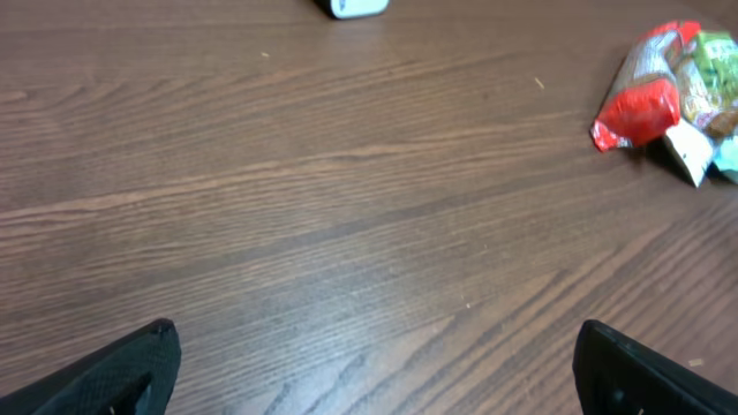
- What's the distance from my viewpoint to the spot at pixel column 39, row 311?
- 206 millimeters
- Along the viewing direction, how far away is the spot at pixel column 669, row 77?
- 403 millimeters
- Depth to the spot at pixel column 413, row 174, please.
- 327 millimeters
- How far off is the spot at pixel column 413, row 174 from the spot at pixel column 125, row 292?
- 226 millimeters
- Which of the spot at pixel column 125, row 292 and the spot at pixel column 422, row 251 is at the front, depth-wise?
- the spot at pixel column 125, row 292
